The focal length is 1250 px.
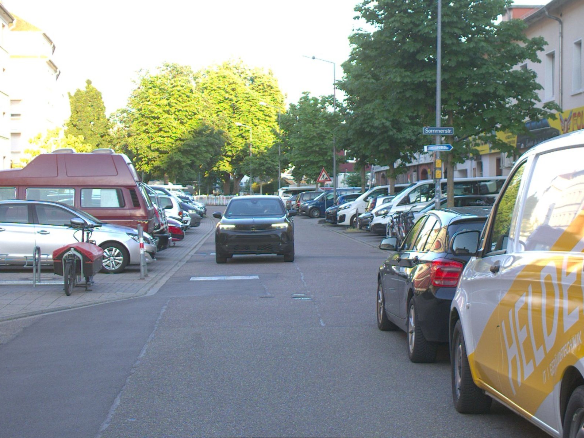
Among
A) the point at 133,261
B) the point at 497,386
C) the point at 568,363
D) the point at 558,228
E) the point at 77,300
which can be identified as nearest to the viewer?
the point at 568,363

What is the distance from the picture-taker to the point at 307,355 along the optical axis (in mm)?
12213

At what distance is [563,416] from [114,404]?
4226 mm

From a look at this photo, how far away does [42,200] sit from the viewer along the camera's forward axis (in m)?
25.4

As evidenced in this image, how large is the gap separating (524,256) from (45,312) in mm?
11526

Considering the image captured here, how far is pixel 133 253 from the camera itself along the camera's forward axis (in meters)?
25.0

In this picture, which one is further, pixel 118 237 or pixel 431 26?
pixel 431 26

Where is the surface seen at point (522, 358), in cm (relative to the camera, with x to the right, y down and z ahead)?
(128, 77, 699)

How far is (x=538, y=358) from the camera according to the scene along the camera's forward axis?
21.6 ft

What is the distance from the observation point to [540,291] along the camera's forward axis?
6.47 metres

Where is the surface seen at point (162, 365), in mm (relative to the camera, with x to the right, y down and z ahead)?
(-1178, 1331, 11398)

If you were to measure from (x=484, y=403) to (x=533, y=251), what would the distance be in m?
1.82

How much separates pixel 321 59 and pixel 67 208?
40319 millimetres

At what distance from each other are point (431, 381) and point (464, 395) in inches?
64.2

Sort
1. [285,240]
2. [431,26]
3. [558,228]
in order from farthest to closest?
[431,26], [285,240], [558,228]

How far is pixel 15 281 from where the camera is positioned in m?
22.7

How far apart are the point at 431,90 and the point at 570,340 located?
30.2 m

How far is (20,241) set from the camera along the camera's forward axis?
2479cm

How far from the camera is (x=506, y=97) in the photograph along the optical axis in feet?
120

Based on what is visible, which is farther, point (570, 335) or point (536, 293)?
point (536, 293)

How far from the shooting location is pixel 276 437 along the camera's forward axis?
8.06 m

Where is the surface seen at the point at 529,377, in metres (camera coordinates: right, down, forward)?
(1.27, 0.84, 6.72)

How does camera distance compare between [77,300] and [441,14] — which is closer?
[77,300]
